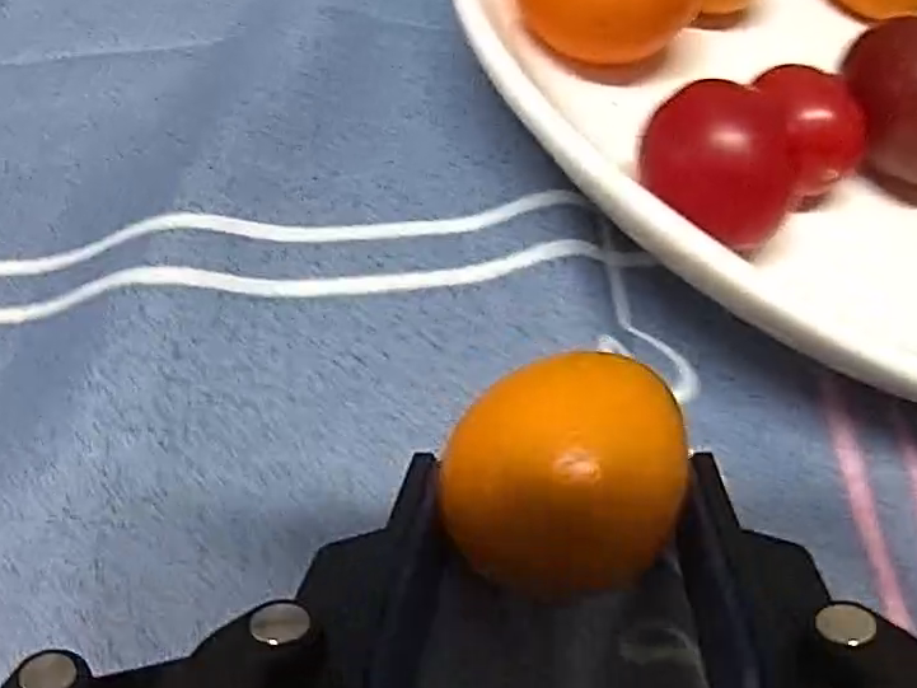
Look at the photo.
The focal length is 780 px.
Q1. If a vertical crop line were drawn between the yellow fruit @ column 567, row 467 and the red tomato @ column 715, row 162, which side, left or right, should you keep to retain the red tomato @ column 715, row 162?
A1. right

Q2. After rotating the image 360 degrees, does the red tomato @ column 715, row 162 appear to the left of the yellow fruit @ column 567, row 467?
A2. no

